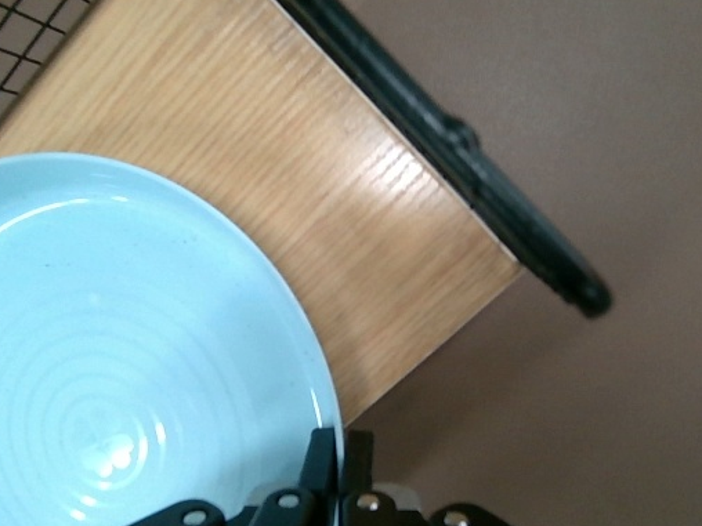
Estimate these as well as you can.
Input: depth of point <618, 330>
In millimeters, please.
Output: 296 millimeters.
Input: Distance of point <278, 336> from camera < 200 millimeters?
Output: Yes.
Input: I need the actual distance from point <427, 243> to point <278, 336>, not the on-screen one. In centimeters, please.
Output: 5.3 centimeters.
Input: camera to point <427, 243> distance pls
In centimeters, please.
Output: 15.7 centimeters.
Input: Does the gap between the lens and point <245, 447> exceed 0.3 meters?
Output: No.
